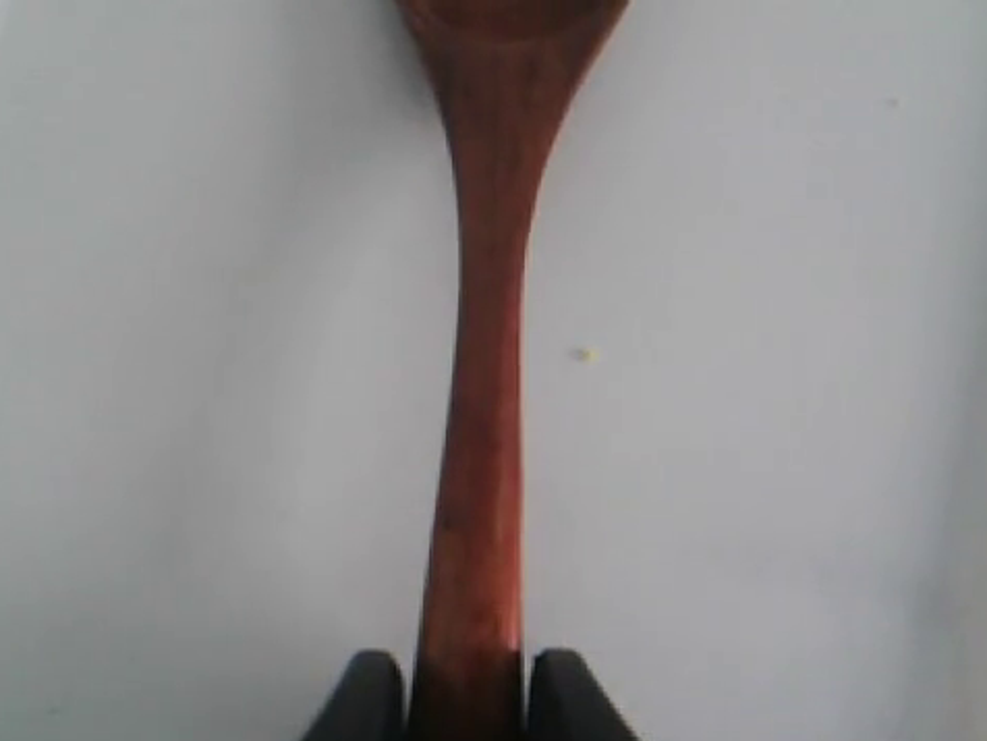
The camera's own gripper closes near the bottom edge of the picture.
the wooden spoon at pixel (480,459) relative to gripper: 0.2 cm right, 3.1 cm up, 0.6 cm forward.
